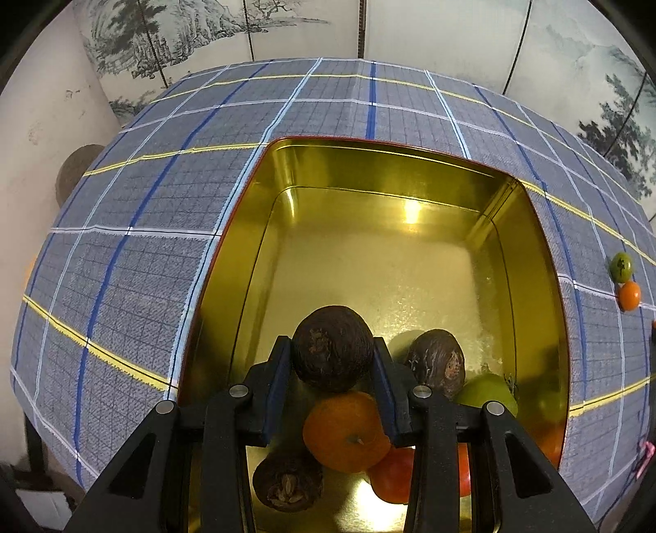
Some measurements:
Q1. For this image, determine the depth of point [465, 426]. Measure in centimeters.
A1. 6.0

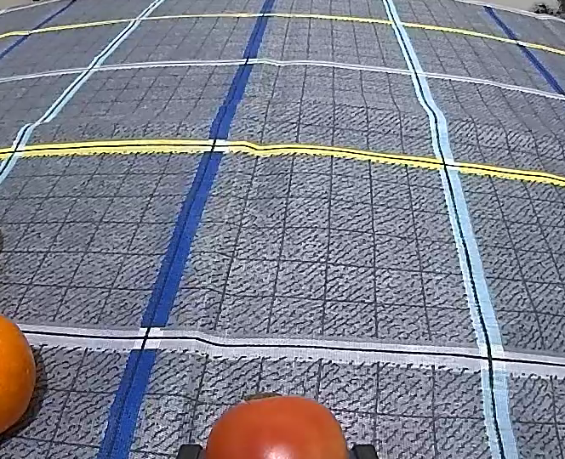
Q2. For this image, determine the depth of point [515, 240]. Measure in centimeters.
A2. 18.9

